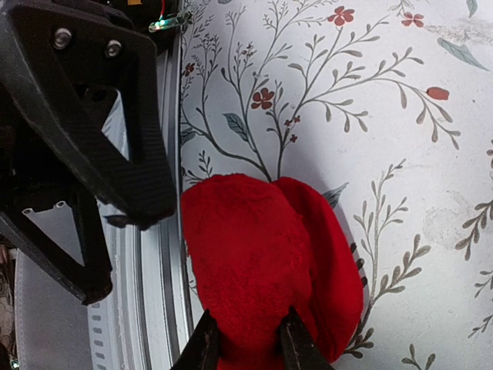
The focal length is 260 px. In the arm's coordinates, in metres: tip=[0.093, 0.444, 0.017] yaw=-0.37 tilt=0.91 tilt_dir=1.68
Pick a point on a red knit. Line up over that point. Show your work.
Red knit: pixel (269, 250)
Where the gripper would land: (251, 317)
Gap right in the picture ≈ 0.017 m
Gap up in the picture ≈ 0.025 m
Picture right, in the arm's axes = (cos(yaw), sin(yaw)) = (cos(-0.37), sin(-0.37)) = (0.932, -0.362)
Picture up, in the arm's axes = (-sin(yaw), cos(yaw)) = (0.362, 0.932)
Move = gap right × picture right + gap up × picture up = 0.017 × (0.932, -0.362) + 0.025 × (0.362, 0.932) = (0.025, 0.017) m
Target = tip + move = (0.093, 0.444) + (0.025, 0.017) = (0.118, 0.461) m
Length of the move = √(0.025² + 0.017²) = 0.030 m
Lined up to begin with (within 0.02 m)? 0.030 ≥ 0.02, so no
